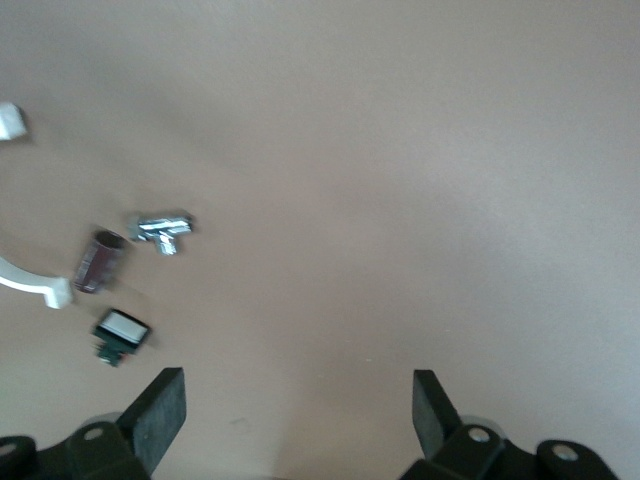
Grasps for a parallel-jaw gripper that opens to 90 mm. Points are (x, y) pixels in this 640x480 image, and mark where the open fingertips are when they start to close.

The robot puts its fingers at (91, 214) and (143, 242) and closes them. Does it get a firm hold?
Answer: No

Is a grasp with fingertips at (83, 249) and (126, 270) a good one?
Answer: Yes

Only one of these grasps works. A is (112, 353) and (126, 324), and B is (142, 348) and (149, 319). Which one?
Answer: B

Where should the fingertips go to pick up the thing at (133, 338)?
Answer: [[89, 315], [155, 348]]

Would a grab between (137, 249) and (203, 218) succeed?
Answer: Yes

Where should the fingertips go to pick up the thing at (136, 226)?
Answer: [[156, 206], [169, 259]]

